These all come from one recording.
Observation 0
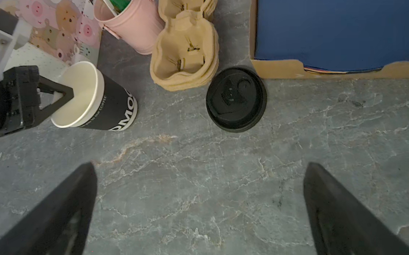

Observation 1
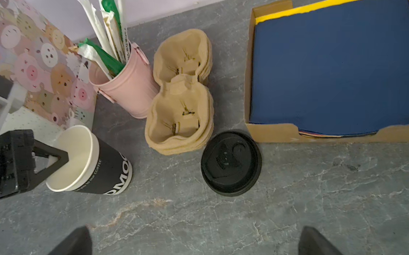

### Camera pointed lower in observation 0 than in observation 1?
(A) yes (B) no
A

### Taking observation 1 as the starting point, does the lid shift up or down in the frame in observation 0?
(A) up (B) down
A

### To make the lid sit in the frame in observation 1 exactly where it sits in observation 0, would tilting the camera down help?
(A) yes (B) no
A

